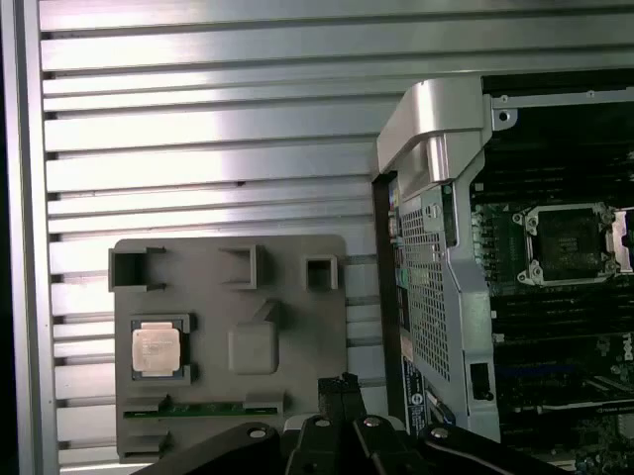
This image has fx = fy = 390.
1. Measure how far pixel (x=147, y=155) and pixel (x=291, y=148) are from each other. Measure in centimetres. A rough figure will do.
14 cm
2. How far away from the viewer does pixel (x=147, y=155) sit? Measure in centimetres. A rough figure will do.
38 cm
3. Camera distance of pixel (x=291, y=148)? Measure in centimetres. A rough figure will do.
38 cm
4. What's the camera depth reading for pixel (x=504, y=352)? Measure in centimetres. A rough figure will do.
36 cm
